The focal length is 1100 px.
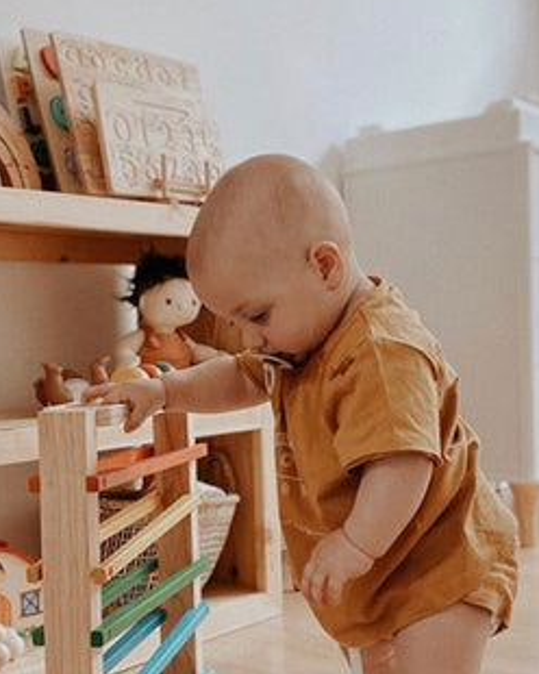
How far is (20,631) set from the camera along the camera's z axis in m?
1.42

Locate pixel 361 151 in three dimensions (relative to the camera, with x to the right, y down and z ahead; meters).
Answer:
(0.19, -0.39, 2.34)

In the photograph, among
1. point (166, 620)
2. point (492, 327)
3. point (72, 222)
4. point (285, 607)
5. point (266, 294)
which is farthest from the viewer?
point (492, 327)

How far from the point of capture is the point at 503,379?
216 cm

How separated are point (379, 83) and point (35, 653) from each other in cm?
153

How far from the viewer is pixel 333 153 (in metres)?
2.34

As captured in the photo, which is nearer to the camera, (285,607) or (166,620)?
(166,620)

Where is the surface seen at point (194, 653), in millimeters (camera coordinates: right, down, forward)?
(-84, 355, 1210)

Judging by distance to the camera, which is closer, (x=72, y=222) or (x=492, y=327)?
(x=72, y=222)

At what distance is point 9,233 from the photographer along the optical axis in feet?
5.36

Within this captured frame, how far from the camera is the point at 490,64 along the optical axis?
9.45ft

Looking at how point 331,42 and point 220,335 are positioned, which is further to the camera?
point 331,42

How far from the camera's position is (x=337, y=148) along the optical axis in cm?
235

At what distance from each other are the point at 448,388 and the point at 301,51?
146cm

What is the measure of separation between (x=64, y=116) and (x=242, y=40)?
1.95ft

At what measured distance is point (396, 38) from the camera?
2.53 meters

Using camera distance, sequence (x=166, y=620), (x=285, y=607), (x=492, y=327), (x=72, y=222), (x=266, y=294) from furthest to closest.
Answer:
1. (x=492, y=327)
2. (x=285, y=607)
3. (x=72, y=222)
4. (x=166, y=620)
5. (x=266, y=294)

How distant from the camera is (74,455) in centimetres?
91

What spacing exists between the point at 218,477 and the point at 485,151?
35.0 inches

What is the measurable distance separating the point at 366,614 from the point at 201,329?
941 mm

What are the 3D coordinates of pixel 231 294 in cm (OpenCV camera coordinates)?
(-3, -3, 87)

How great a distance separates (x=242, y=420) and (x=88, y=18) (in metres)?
0.71

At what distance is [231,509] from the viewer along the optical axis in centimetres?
159
